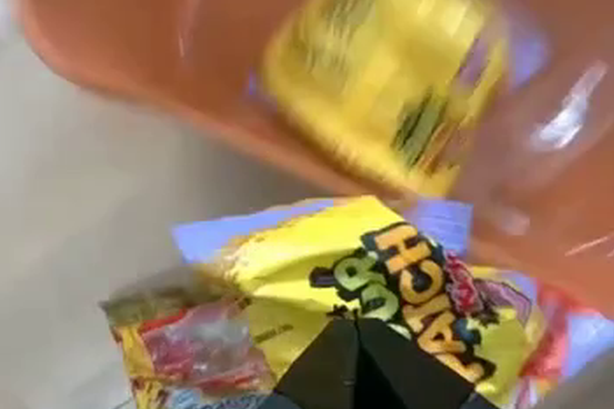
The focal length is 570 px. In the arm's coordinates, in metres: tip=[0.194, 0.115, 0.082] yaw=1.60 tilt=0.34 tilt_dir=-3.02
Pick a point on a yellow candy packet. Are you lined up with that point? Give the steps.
Yellow candy packet: pixel (402, 297)
Where the gripper would land: (347, 299)
Offset right in the image ≈ 0.009 m
Offset up in the image ≈ 0.008 m
Image right, in the arm's axes = (cos(yaw), sin(yaw)) = (cos(1.60), sin(1.60)) = (-0.029, 1.000)
Image up, in the arm's axes = (-sin(yaw), cos(yaw)) = (-1.000, -0.029)
Move = offset right * image right + offset up * image up = 0.009 * (-0.029, 1.000) + 0.008 * (-1.000, -0.029) = (-0.008, 0.009) m
New position = tip + move = (0.194, 0.115) + (-0.008, 0.009) = (0.186, 0.124) m
Distance to move = sqrt((-0.008)^2 + 0.009^2) = 0.012 m
Lined up (within 0.02 m)? 0.012 < 0.02, so yes
